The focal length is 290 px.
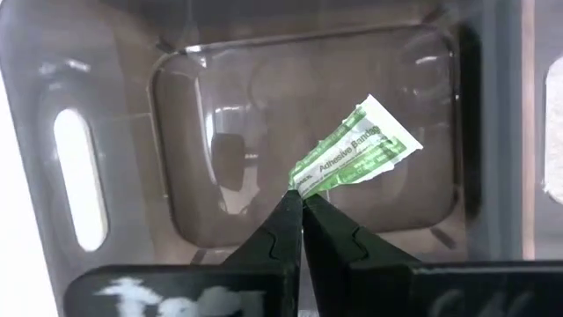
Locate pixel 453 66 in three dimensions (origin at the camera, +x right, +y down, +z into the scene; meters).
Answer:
(0.097, -0.051, 0.159)

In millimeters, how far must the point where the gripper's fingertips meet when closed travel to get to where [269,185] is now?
69

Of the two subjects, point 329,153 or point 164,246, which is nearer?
point 329,153

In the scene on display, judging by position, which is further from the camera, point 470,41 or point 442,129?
point 442,129

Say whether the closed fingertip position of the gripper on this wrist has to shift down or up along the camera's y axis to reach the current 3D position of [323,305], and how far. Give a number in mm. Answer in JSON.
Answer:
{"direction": "down", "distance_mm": 23}

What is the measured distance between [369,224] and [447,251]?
4.7cm

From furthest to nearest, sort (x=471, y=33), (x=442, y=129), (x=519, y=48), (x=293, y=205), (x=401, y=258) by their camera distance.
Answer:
(x=442, y=129) > (x=471, y=33) > (x=519, y=48) > (x=293, y=205) > (x=401, y=258)

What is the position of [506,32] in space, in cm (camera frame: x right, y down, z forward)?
(9.6, -5.3, 12.0)

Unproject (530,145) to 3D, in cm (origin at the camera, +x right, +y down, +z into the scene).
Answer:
(10.8, -0.5, 12.2)

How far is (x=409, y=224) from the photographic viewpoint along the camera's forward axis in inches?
6.94

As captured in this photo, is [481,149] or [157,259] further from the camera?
[157,259]

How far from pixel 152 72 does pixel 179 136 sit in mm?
39

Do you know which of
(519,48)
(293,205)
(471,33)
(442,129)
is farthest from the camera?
(442,129)

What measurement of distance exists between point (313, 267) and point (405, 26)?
0.140 meters

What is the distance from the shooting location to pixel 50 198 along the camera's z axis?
99mm

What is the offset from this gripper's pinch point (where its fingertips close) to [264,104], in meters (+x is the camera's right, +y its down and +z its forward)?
(-0.020, -0.050, 0.060)

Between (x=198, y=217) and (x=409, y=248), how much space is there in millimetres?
130

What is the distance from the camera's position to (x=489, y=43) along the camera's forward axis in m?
0.131

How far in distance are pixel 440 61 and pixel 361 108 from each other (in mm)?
105

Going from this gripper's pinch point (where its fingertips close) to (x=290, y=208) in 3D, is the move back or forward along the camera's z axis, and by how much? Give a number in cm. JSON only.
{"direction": "back", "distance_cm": 2.2}

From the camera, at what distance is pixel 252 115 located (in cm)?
17.0

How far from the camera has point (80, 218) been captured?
0.108 metres

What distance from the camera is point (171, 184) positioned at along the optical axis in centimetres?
17.6

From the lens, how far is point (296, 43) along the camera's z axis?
16.3cm

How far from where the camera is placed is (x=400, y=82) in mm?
166

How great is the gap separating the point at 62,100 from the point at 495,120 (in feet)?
0.616

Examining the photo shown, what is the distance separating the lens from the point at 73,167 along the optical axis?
0.107 metres
